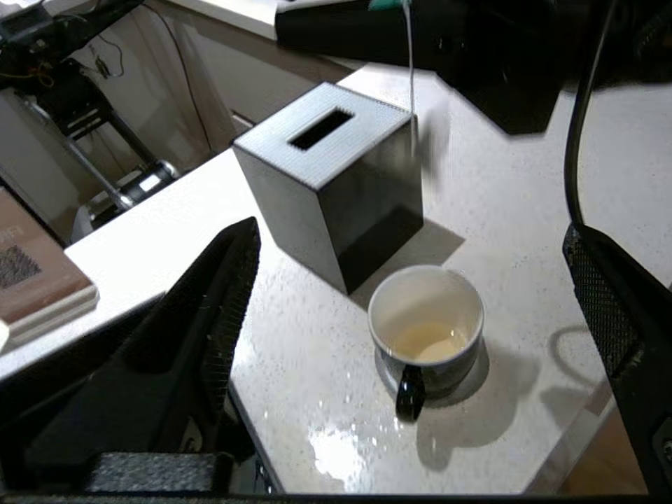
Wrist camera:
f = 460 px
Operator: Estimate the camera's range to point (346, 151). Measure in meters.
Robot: 0.408m
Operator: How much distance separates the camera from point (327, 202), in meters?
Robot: 0.400m
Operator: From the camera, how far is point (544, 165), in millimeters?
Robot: 559mm
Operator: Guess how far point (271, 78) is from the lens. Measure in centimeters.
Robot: 121.5cm
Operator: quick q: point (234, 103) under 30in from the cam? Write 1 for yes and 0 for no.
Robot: 0
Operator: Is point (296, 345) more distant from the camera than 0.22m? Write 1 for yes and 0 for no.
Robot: 1
